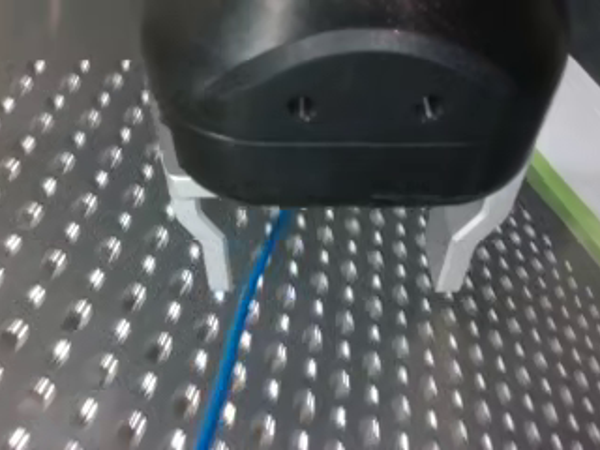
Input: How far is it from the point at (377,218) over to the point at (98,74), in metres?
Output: Best guess: 0.148 metres.
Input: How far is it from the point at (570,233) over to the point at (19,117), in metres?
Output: Best guess: 0.339 metres.
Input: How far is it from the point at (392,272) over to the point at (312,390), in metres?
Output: Best guess: 0.084 metres.
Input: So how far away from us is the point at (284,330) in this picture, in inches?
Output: It's 8.7 inches away.
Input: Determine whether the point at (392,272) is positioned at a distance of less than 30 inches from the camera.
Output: yep
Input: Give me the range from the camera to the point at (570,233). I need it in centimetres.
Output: About 38.8 centimetres from the camera.
